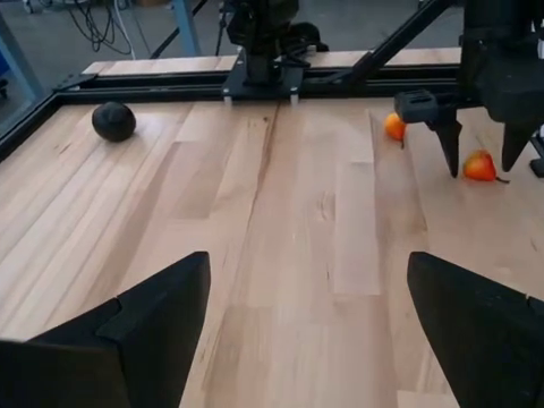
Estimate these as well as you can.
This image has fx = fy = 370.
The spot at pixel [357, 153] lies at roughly 468mm from the camera.
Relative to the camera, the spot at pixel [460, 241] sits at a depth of 351mm.
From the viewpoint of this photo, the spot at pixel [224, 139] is 522mm away.
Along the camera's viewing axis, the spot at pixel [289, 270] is 347mm out.
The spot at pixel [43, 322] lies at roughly 330mm from the camera.
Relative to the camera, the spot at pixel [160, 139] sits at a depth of 538mm.
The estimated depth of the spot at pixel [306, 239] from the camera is 373mm.
